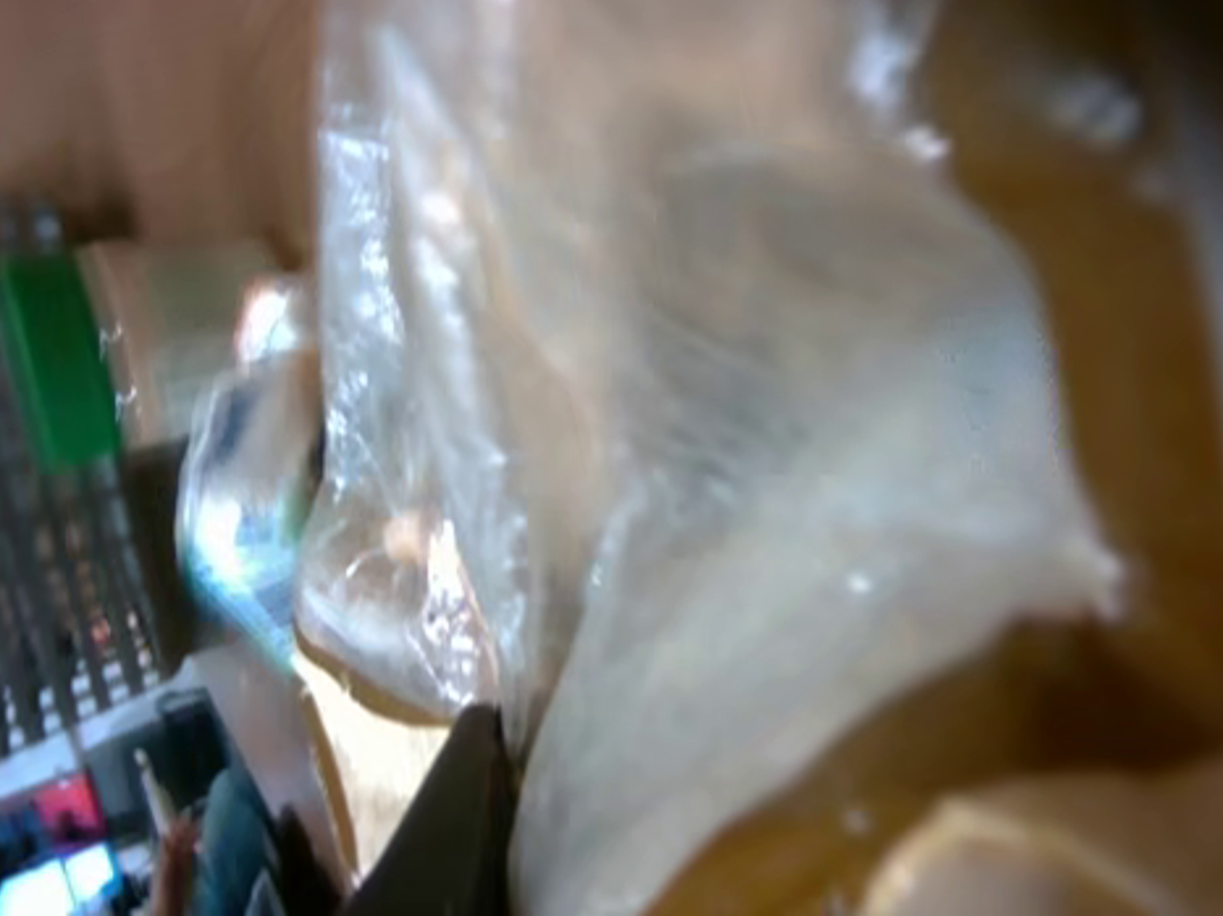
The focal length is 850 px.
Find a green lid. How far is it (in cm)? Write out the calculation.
Location: (48, 324)
Edge pixels: (29, 258), (83, 464)
Size in the image = √((83 - 29)² + (464 - 258)²) = 213 px
Physical size ≈ 6.2 cm
Depth = focal length × physical size / size in the image = 850 × 6.2 / 213 = 24.7 cm
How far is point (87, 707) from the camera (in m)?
0.59
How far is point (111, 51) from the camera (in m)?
0.47
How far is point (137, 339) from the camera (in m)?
0.25
